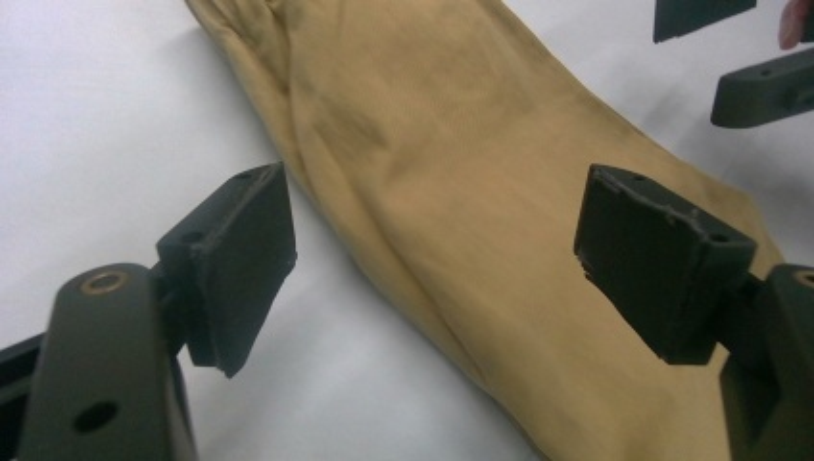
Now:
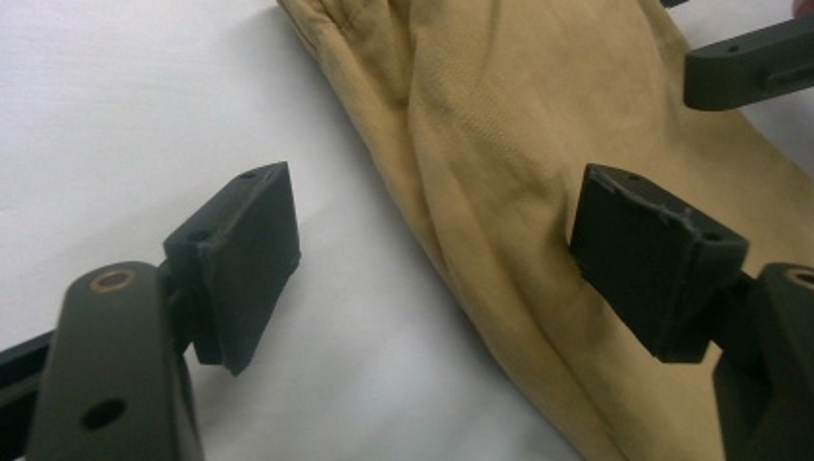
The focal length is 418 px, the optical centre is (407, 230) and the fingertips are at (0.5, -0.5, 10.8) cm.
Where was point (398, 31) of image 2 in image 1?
[281, 37]
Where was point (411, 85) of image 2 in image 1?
[290, 74]
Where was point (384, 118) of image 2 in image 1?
[275, 100]
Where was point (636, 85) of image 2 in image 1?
[476, 69]
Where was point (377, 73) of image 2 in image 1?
[268, 68]
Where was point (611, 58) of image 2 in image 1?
[449, 47]
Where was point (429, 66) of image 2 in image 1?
[299, 59]
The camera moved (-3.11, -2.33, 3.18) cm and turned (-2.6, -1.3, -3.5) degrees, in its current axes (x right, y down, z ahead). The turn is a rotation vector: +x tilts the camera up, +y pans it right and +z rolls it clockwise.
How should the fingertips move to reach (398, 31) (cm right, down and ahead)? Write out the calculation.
In image 1: (281, 37)
Lens distortion: small
Corrected for the turn = (281, 37) rotated by (2.6, 1.3, 3.5) degrees = (301, 8)
Parallax in x = 301 - 398 = -97 px
Pixels from centre = 301 - 407 = -106 px
Depth = (focal length × move right - pixels from centre × move ahead) / parallax = (418 × (-3.11) - (-106) × 3.18) / (-97) = (-1299.98 - (-337.08)) / (-97) = -962.9 / (-97) = 9.9 cm
Right of the camera = (x - centre x) × depth / focal length = (398 - 407) × 9.9 / 418 = -0.2 cm
Down from the camera = (y - centre y) × depth / focal length = (31 - 230) × 9.9 / 418 = -4.7 cm
Offset = (right, down, depth) - fingertips = (-0.2, -4.7, 9.9) - (0.5, -0.5, 10.8) = (-0.7, -4.2, -0.9) cm
Would the fingertips close on that exact spot? no
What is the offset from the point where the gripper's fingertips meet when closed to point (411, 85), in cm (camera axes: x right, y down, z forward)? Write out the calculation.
In image 1: (290, 74)
Lens distortion: small
Corrected for the turn = (290, 74) rotated by (2.6, 1.3, 3.5) degrees = (309, 46)
Parallax in x = 309 - 411 = -102 px
Pixels from centre = 309 - 407 = -98 px
Depth = (focal length × move right - pixels from centre × move ahead) / parallax = (418 × (-3.11) - (-98) × 3.18) / (-102) = (-1299.98 - (-311.64)) / (-102) = -988.34 / (-102) = 9.7 cm
Right of the camera = (x - centre x) × depth / focal length = (411 - 407) × 9.7 / 418 = 0.1 cm
Down from the camera = (y - centre y) × depth / focal length = (85 - 230) × 9.7 / 418 = -3.4 cm
Offset = (right, down, depth) - fingertips = (0.1, -3.4, 9.7) - (0.5, -0.5, 10.8) = (-0.4, -2.9, -1.1) cm
Would the fingertips close on that exact spot? no
